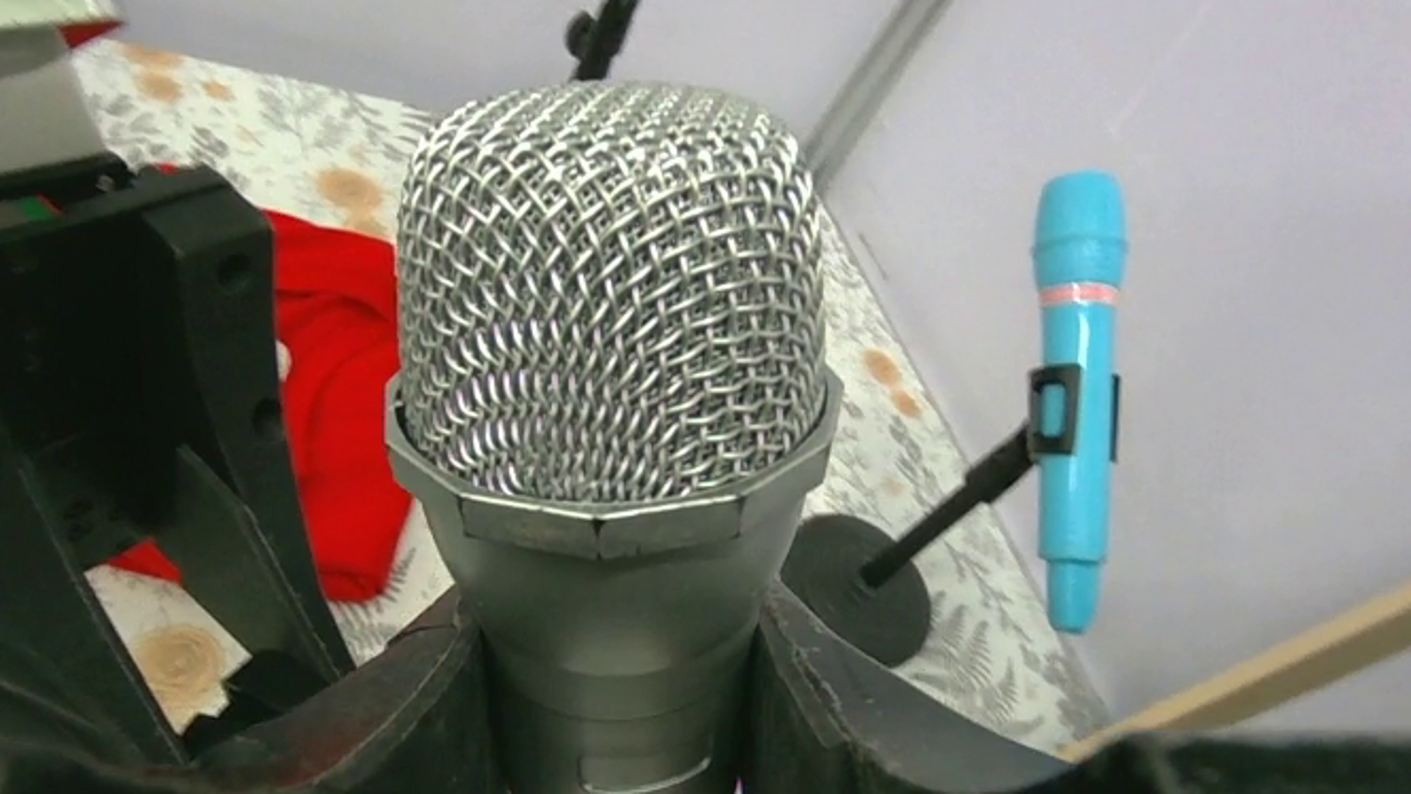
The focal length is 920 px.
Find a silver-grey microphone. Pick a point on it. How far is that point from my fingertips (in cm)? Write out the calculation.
Where the fingertips would meet: pixel (623, 582), depth ≈ 14.9 cm
Silver-grey microphone: pixel (616, 385), depth ≈ 8.7 cm
Ahead = object depth − fingertip depth = 8.7 − 14.9 = -6.2 cm
Right of the fingertips ≈ 0.0 cm
Down from the fingertips ≈ -2.6 cm
Total distance = √(ahead² + right² + down²) = √((-6.2)² + 0.0² + (-2.6)²) = 6.7 cm
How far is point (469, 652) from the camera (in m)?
0.103
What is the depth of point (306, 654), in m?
0.196
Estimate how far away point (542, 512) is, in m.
0.089
